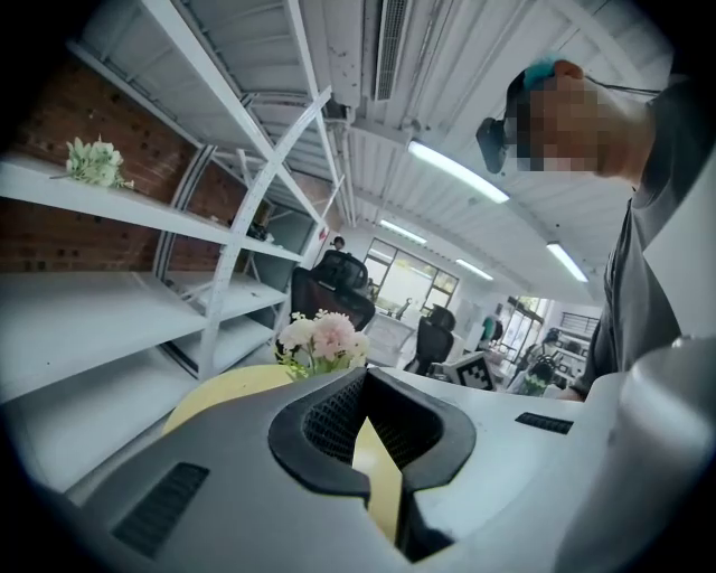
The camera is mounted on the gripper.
[request] If you stretched a string from the spot at pixel 496,182 straight to the spot at pixel 397,200, how long would it be?
(a) 0.4 m (b) 0.9 m (c) 2.0 m (d) 0.2 m
[reply] c
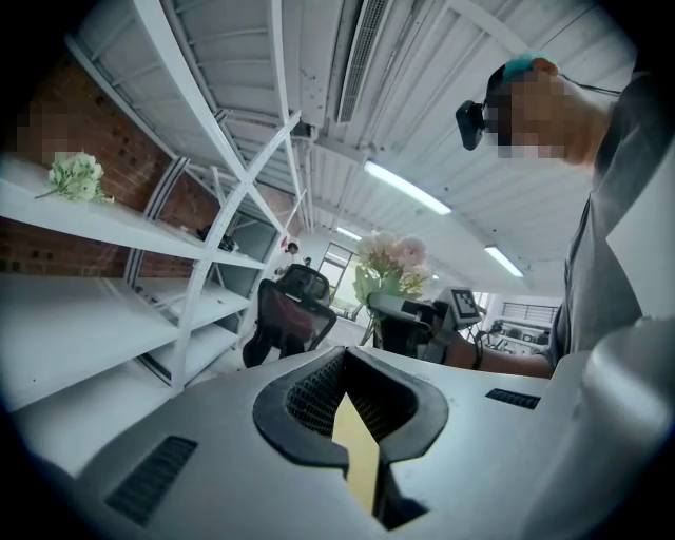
[request] If you stretched a string from the spot at pixel 386,150 straight to the spot at pixel 371,203, how long would it be?
(a) 5.2 m (b) 2.1 m (c) 3.3 m (d) 1.3 m
[reply] d
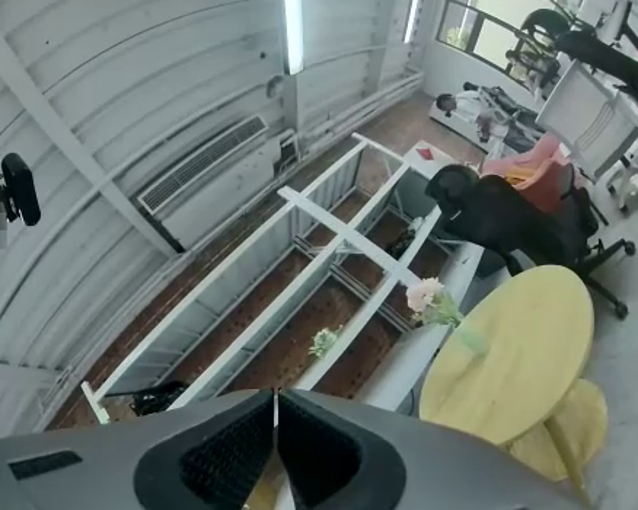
[request] If you stretched a string from the spot at pixel 380,174 straight to the spot at pixel 293,143, how long would it be?
(a) 1.2 m (b) 1.7 m
[reply] a
